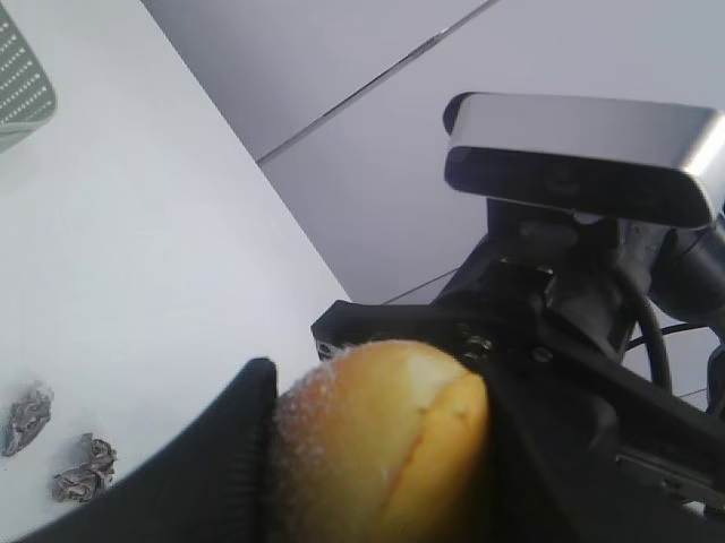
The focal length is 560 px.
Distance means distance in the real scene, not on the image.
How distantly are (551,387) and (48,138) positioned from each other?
51.2cm

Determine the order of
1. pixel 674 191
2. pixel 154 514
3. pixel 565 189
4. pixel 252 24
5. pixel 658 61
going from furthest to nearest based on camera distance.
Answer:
pixel 252 24
pixel 658 61
pixel 565 189
pixel 674 191
pixel 154 514

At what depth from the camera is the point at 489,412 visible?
9.7 cm

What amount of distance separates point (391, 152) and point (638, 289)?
711 mm

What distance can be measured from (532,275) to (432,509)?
0.389 feet

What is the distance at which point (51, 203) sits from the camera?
48.7 cm

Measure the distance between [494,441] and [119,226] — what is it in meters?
0.515

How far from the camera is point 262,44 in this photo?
85.4 centimetres

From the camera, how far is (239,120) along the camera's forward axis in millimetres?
918

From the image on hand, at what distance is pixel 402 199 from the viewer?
915 mm

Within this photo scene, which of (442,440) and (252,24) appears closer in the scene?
(442,440)

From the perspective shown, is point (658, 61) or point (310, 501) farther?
point (658, 61)

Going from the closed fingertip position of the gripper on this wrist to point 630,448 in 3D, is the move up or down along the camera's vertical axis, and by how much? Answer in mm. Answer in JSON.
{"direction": "down", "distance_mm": 24}

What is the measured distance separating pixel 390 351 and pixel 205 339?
1.634 ft

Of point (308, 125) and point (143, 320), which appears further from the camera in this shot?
point (308, 125)

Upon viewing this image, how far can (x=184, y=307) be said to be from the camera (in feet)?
1.842

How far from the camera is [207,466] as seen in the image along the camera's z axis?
0.255 feet

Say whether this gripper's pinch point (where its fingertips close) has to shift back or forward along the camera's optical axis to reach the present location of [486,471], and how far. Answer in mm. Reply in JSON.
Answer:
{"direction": "back", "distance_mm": 28}

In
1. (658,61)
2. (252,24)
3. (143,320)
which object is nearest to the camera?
(143,320)

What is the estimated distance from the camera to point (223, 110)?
0.917 meters

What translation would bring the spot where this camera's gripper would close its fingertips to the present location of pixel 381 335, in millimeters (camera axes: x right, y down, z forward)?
(4, -3, 74)

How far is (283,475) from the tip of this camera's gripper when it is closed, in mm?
34

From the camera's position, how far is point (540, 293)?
183 millimetres

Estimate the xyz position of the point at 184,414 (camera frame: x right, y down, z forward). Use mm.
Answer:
(-161, 146, 504)

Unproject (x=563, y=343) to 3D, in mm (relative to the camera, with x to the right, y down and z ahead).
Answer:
(60, 27, 168)

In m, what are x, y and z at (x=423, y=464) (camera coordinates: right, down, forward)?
(0.009, 0.033, 0.086)

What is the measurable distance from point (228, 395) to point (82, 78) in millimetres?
593
